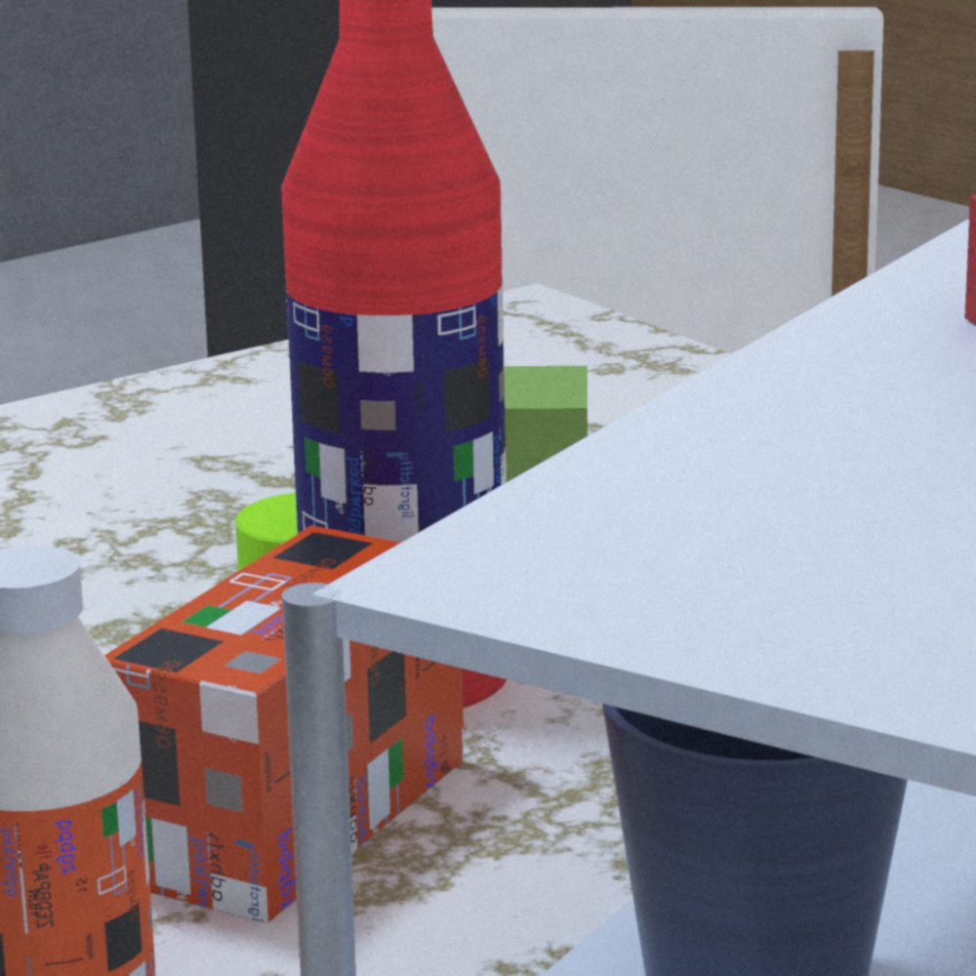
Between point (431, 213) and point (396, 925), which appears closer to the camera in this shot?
point (396, 925)

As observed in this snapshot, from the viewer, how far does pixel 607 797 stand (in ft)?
3.040

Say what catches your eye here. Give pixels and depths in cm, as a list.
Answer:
- cup (750, 851): 73.0 cm

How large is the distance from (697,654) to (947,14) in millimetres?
4292

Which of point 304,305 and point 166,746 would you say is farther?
point 304,305

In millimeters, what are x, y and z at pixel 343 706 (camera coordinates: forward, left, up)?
(673, 35, -53)

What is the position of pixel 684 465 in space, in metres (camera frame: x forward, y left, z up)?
(0.745, -0.053, 0.006)

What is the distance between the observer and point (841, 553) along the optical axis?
26.91 inches

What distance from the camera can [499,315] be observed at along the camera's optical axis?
964 mm

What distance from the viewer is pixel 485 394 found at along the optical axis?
96.3cm

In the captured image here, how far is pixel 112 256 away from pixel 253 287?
114.6 cm

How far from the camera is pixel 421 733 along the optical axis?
0.921 meters

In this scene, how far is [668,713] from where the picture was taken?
2.029ft

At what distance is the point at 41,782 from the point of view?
28.85 inches

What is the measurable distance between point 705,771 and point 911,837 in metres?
0.176

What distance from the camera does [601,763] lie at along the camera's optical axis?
951 millimetres

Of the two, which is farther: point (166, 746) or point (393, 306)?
point (393, 306)

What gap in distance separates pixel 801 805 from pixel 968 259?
0.696 ft
